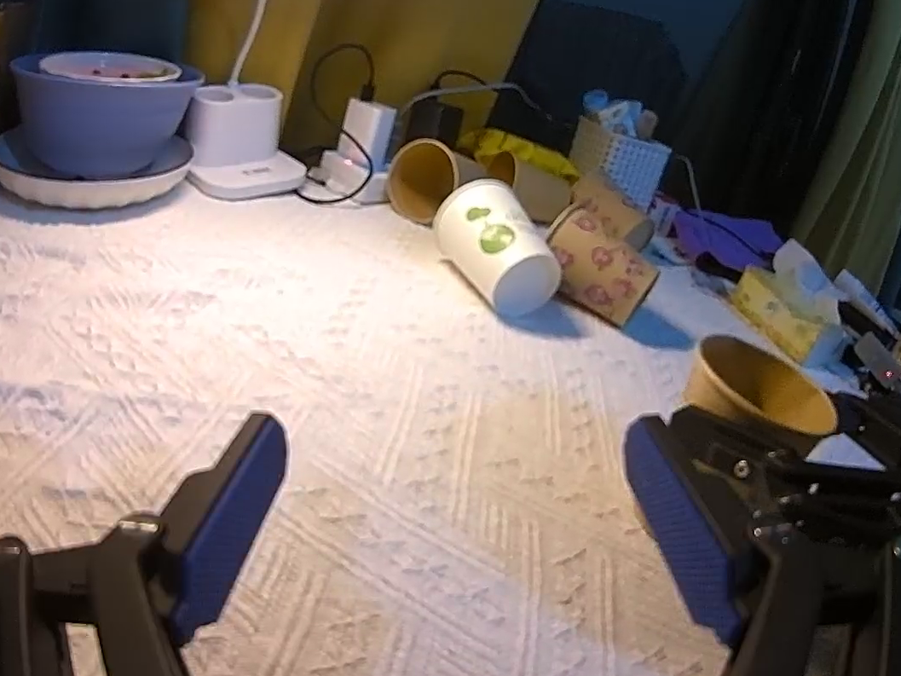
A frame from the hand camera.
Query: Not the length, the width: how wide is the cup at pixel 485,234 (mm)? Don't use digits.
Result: fifty-seven millimetres
